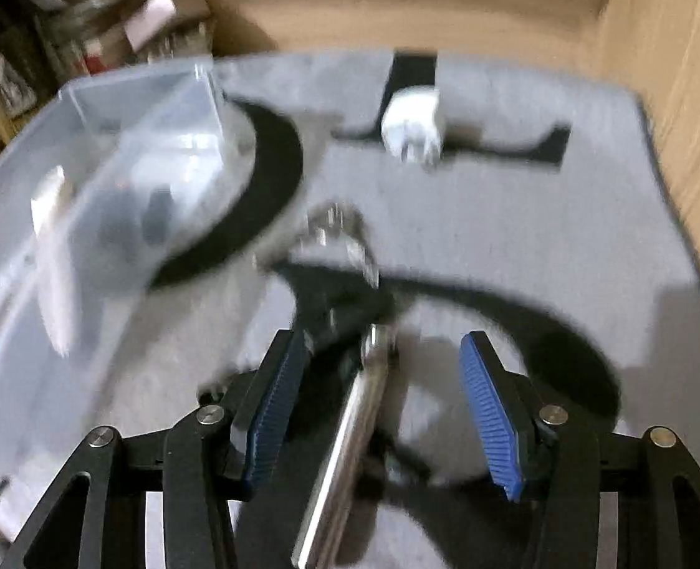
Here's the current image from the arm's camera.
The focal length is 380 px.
The camera's distance to point (318, 297) comes out to 0.19 m.
The camera's distance to point (351, 175) comes out to 0.24 m.
The camera's distance to point (460, 77) comes out to 0.28 m.
The camera's distance to point (406, 241) comes out to 0.20 m.
The camera's distance to point (297, 476) comes out to 0.14 m.
The camera's distance to point (176, 54) comes out to 0.31 m.
